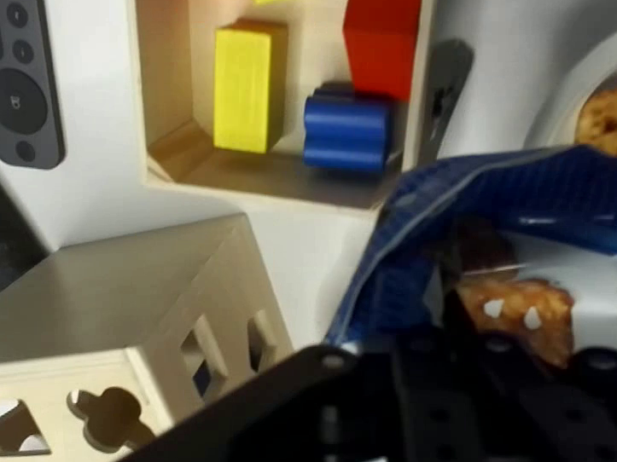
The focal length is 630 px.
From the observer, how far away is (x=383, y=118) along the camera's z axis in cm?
30.2

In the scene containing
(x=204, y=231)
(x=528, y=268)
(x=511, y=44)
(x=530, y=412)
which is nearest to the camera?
(x=530, y=412)

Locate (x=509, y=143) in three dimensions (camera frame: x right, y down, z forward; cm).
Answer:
(10.6, -4.6, 33.3)

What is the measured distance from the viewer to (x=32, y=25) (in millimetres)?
353

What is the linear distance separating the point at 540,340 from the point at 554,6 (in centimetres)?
21.7

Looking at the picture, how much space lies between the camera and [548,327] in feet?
0.47

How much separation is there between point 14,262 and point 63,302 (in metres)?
0.11

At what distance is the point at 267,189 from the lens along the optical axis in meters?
0.31

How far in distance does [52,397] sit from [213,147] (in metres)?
0.15

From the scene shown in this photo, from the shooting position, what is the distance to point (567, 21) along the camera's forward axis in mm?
303

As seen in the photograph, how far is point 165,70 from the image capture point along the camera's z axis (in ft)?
1.03

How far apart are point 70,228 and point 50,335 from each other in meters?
0.14

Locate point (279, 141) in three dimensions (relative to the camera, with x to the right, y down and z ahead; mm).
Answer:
(-16, -49, 347)

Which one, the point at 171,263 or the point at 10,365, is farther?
the point at 171,263

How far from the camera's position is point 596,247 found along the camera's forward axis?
147mm

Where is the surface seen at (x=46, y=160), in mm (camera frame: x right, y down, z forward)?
(-164, -44, 391)

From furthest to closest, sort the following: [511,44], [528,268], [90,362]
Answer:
1. [511,44]
2. [90,362]
3. [528,268]

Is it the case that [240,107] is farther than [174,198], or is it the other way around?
[174,198]

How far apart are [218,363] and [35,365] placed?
8.7 centimetres

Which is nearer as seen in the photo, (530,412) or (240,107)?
(530,412)

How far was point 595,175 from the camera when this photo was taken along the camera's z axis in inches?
5.87

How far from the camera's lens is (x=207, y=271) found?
32.5 cm

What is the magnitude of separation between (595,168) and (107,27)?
0.29 meters
